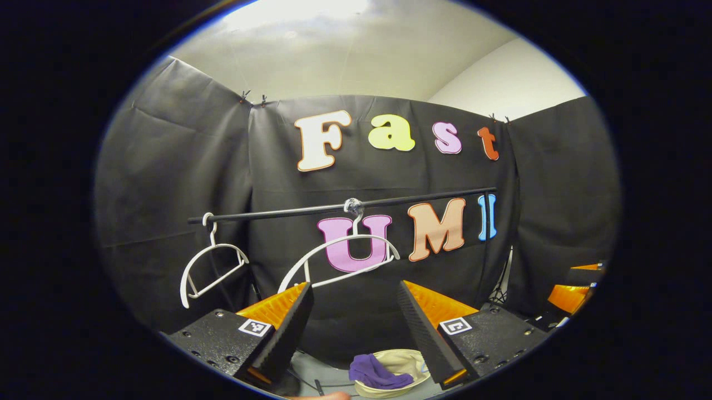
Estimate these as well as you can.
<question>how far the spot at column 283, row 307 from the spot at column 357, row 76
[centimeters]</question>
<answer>216.6 cm</answer>
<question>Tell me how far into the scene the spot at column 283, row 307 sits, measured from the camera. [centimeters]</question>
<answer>10.1 cm</answer>
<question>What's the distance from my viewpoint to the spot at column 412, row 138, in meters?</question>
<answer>0.782 m</answer>
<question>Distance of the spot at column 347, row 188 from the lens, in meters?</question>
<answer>0.741 m</answer>
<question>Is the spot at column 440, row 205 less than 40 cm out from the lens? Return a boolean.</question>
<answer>false</answer>
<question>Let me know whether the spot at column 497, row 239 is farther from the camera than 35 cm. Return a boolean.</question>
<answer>true</answer>
